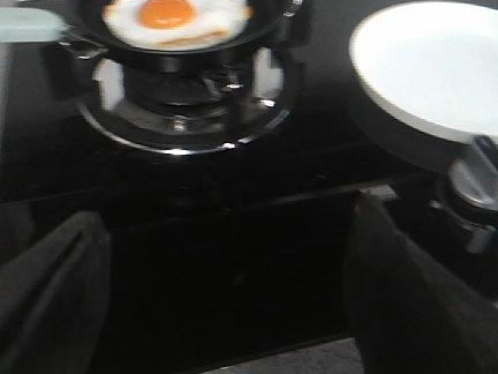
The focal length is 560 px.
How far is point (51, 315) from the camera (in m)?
0.087
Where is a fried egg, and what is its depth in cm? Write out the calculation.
Location: (187, 14)
Edge pixels: (103, 18), (250, 12)
Size in the image = √((250 - 103)² + (18 - 12)²) = 147 px
Actual size ≈ 10.9 cm
Distance from the camera = focal length × actual size / size in the image = 560 × 10.9 / 147 = 41.5 cm
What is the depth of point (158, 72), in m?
0.368
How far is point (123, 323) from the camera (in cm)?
30.8
